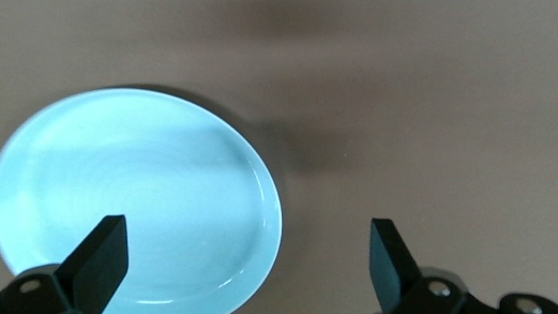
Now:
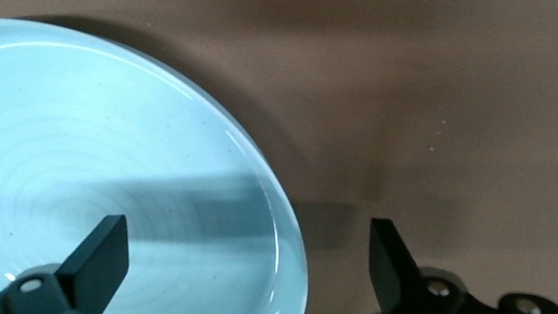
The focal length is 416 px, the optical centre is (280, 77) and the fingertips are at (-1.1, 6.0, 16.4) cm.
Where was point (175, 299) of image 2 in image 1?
[197, 252]
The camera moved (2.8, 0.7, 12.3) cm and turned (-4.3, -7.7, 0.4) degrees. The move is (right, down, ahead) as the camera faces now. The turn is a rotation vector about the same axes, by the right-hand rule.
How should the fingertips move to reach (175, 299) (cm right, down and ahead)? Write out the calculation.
Same point in image 1: (197, 252)
Lens distortion: small
With the camera's turn undone = (197, 252) rotated by (4.3, 7.7, -0.4) degrees = (257, 214)
Disparity in y = 214 - 299 = -85 px
Pixels from centre = 214 - 77 = 137 px
Depth = (focal length * move down - pixels from centre * move ahead) / disparity = (416 * 0.7 - 137 * 12.3) / (-85) = (291.2 - 1685.1) / (-85) = -1393.9 / (-85) = 16.4 cm
Right of the camera = (x - centre x) * depth / focal length = (175 - 280) * 16.4 / 416 = -4.1 cm
Down from the camera = (y - centre y) * depth / focal length = (299 - 77) * 16.4 / 416 = 8.8 cm
Offset = (right, down, depth) - fingertips = (-4.1, 8.8, 16.4) - (-1.1, 6.0, 16.4) = (-3.0, 2.8, 0.0) cm
Is that point where the fingertips would close? no
